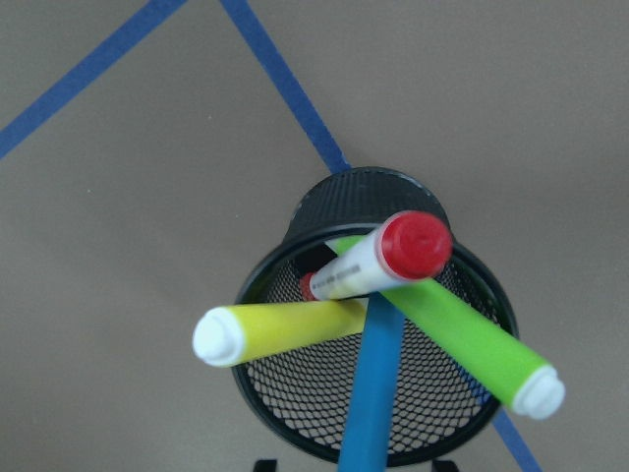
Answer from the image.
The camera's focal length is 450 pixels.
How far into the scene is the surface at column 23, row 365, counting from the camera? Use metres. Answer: about 0.281 m
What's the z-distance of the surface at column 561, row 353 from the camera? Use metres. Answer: about 0.239 m
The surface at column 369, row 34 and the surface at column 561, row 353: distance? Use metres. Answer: about 0.189 m
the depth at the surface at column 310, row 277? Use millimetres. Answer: about 215 mm
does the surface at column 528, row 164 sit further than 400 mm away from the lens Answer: no
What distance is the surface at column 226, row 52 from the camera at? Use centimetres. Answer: about 20.7 cm
